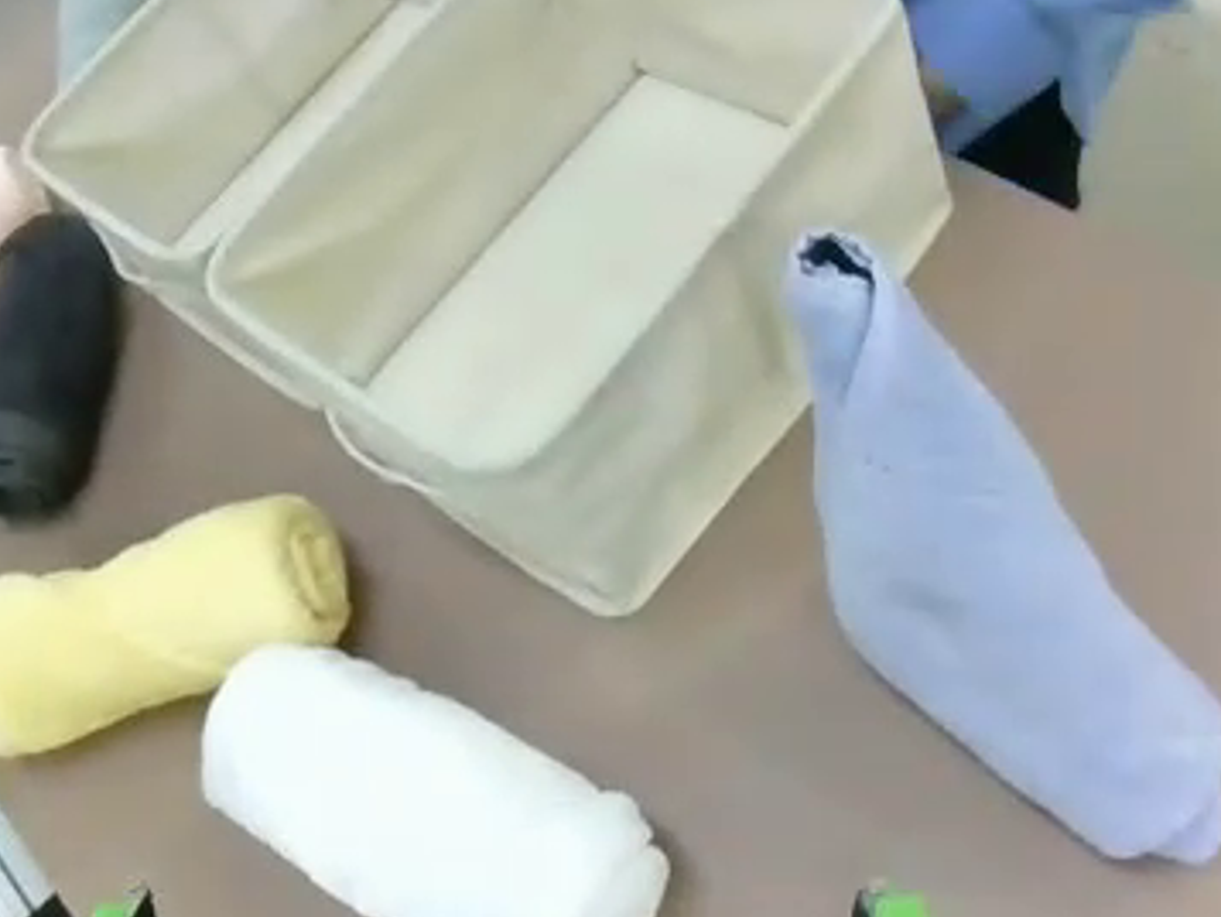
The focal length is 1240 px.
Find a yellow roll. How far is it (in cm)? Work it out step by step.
Position in the image: (63, 655)
Edge pixels: (116, 555), (163, 702)
Apparent span = √((163 - 116)² + (702 - 555)²) = 154 px
True span ≈ 7.7 cm
Distance from the camera = focal length · true span / apparent span = 1240 · 7.7 / 154 = 62.0 cm
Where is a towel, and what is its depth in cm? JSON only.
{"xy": [969, 586], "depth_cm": 39.9}
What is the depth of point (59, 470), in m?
0.707
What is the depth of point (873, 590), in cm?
43.7
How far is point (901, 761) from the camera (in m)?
0.486
